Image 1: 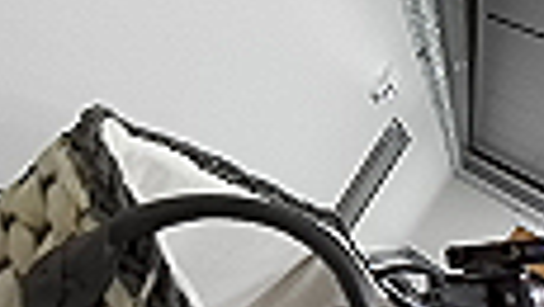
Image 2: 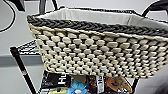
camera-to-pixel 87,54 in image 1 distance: 1.9 ft
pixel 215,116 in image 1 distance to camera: 2.9 ft
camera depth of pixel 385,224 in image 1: 9.1 ft
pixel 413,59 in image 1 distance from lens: 5.2 ft
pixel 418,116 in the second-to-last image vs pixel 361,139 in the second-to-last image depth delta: 1.5 ft
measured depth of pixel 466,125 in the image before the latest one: 10.0 ft
